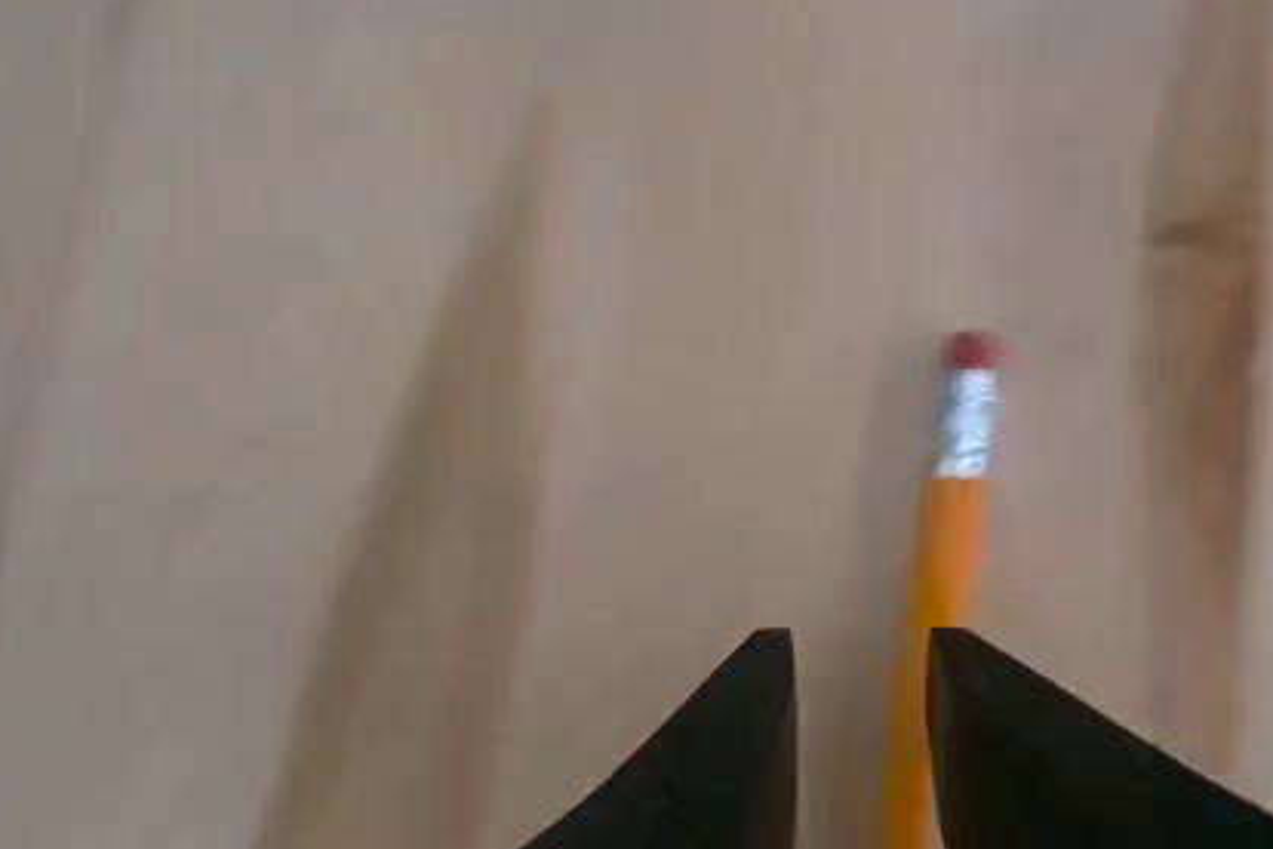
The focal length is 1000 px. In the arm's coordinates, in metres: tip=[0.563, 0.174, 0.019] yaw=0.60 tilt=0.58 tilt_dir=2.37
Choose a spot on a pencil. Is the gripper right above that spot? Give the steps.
Pencil: pixel (945, 524)
Going straight down, the gripper lands at: (879, 669)
Offset right in the picture: about 0.009 m
Offset up in the picture: about 0.016 m
Picture right, in the arm's axes = (cos(yaw), sin(yaw)) = (cos(0.60), sin(0.60)) = (0.825, 0.565)
Picture up, in the arm's axes = (-sin(yaw), cos(yaw)) = (-0.565, 0.825)
Move = offset right * picture right + offset up * picture up = 0.009 * (0.825, 0.565) + 0.016 * (-0.565, 0.825) = (-0.002, 0.018) m
Goal = tip + move = (0.563, 0.174) + (-0.002, 0.018) = (0.561, 0.192) m
Distance to move = sqrt((-0.002)^2 + 0.018^2) = 0.018 m
Lined up (within 0.02 m)? 0.018 < 0.02, so yes
